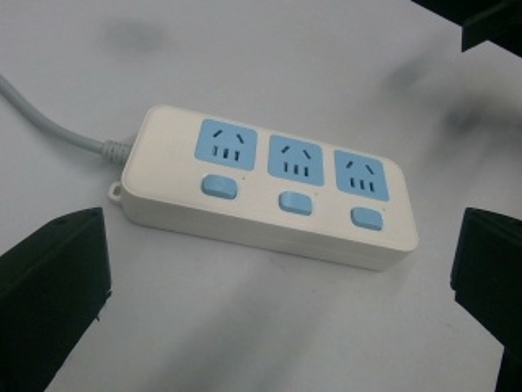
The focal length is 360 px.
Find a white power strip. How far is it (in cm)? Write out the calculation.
Position in the image: (229, 182)
Endpoints: (128, 159), (413, 223)
Span in the image = sqrt((413 - 128)^2 + (223 - 159)^2) = 292 px
True span: about 16.4 cm
Depth = focal length * true span / span in the image = 360 * 16.4 / 292 = 20.2 cm
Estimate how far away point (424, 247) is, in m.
0.236
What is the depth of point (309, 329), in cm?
18.5
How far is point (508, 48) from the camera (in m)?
0.487
